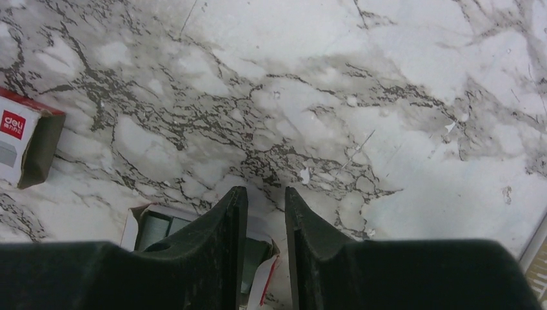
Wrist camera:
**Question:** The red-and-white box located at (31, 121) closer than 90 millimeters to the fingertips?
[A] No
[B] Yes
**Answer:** A

